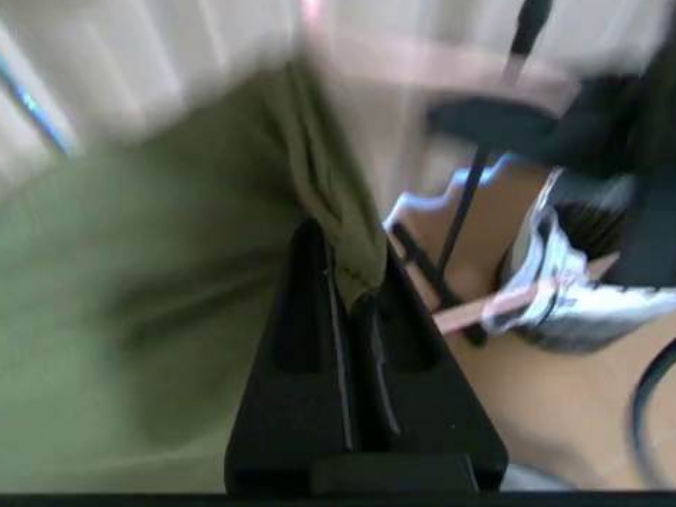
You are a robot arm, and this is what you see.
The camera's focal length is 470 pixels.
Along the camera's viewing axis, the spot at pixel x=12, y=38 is 50 centimetres out.
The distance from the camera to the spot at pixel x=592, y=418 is 112 centimetres.
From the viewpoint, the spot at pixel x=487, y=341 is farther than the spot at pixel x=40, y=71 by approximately 65 centimetres.
